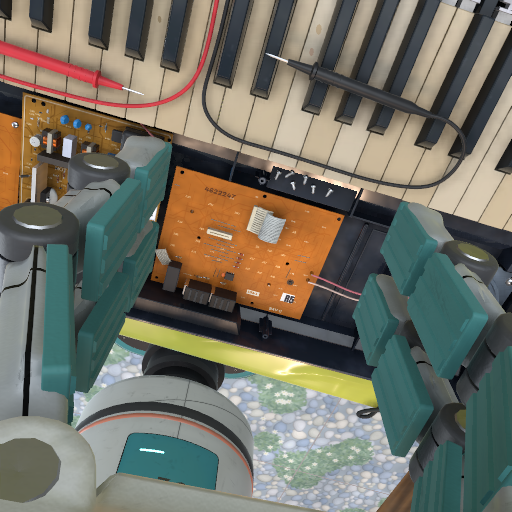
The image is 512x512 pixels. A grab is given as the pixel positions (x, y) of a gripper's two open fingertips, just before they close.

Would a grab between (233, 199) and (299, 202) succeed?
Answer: No

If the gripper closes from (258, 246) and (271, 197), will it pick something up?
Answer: Yes

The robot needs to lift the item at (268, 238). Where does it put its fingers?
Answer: [[256, 247], [278, 198]]

